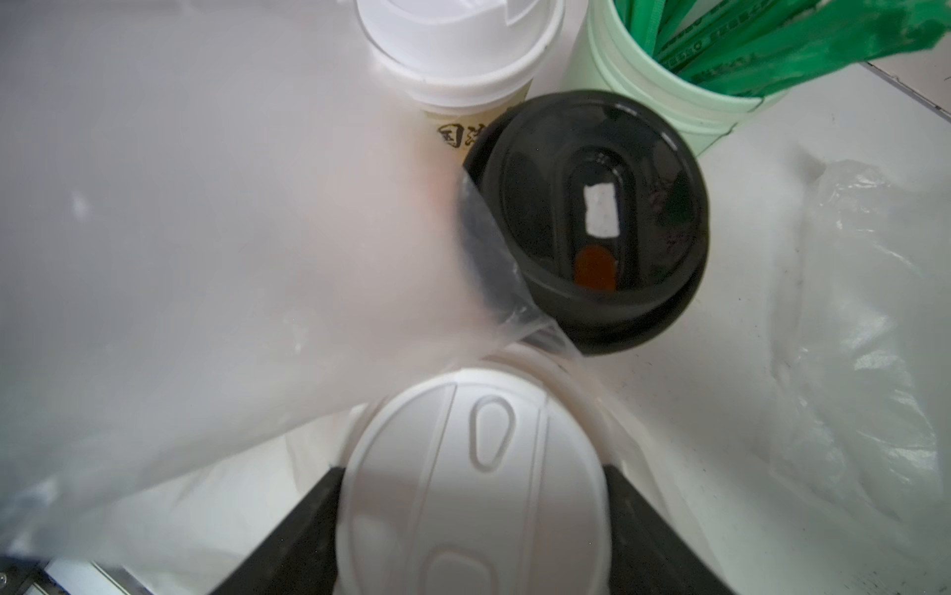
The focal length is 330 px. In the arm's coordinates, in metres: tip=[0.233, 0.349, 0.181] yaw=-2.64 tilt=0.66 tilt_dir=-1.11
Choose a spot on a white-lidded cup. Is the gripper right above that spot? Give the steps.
White-lidded cup: at (478, 427)
Spot straight below the gripper: (474, 484)
Error right in the picture ≈ 0.000 m
Error up in the picture ≈ 0.016 m
Picture right, in the arm's axes = (cos(yaw), sin(yaw)) = (cos(-2.64), sin(-2.64)) = (-0.877, -0.481)
Picture up, in the arm's axes = (-sin(yaw), cos(yaw)) = (0.481, -0.877)
Move = error right × picture right + error up × picture up = 0.000 × (-0.877, -0.481) + 0.016 × (0.481, -0.877) = (0.008, -0.014) m
Goal = tip + move = (0.233, 0.349) + (0.008, -0.014) = (0.241, 0.335) m
Distance to move = √(0.008² + (-0.014)²) = 0.016 m
Lined up (within 0.02 m)? 0.016 < 0.02, so yes
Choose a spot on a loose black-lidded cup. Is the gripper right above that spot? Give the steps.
Loose black-lidded cup: at (587, 220)
Spot straight below the gripper: (474, 484)
Error right in the picture ≈ 0.034 m
Error up in the picture ≈ 0.072 m
Picture right, in the arm's axes = (cos(yaw), sin(yaw)) = (cos(-2.64), sin(-2.64)) = (-0.877, -0.481)
Picture up, in the arm's axes = (-sin(yaw), cos(yaw)) = (0.481, -0.877)
Move = error right × picture right + error up × picture up = 0.034 × (-0.877, -0.481) + 0.072 × (0.481, -0.877) = (0.005, -0.079) m
Goal = tip + move = (0.233, 0.349) + (0.005, -0.079) = (0.238, 0.270) m
Distance to move = √(0.005² + (-0.079)²) = 0.079 m
Lined up (within 0.02 m)? 0.079 ≥ 0.02, so no
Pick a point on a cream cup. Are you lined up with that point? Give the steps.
Cream cup: at (453, 135)
Spot straight below the gripper: (474, 484)
Error right in the picture ≈ -0.009 m
Error up in the picture ≈ 0.127 m
Picture right, in the arm's axes = (cos(yaw), sin(yaw)) = (cos(-2.64), sin(-2.64)) = (-0.877, -0.481)
Picture up, in the arm's axes = (-sin(yaw), cos(yaw)) = (0.481, -0.877)
Move = error right × picture right + error up × picture up = -0.009 × (-0.877, -0.481) + 0.127 × (0.481, -0.877) = (0.069, -0.107) m
Goal = tip + move = (0.233, 0.349) + (0.069, -0.107) = (0.302, 0.242) m
Distance to move = √(0.069² + (-0.107)²) = 0.127 m
Lined up (within 0.02 m)? 0.127 ≥ 0.02, so no
